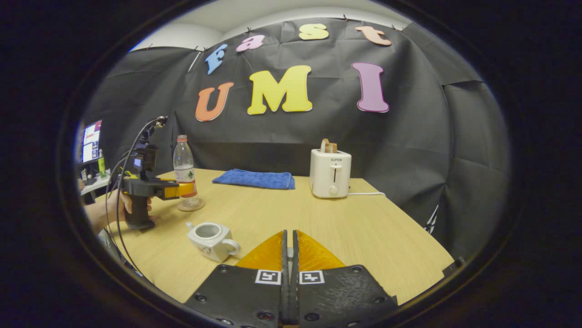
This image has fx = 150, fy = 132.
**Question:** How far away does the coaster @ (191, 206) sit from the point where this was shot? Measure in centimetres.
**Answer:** 33.9

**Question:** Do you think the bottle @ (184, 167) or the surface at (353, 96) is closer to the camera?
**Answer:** bottle @ (184, 167)

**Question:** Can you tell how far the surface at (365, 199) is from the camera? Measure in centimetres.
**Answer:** 44.4

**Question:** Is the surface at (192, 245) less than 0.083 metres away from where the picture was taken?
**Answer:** No

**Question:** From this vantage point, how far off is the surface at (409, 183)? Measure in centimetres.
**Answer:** 53.9

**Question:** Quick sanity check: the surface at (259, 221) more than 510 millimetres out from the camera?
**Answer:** No

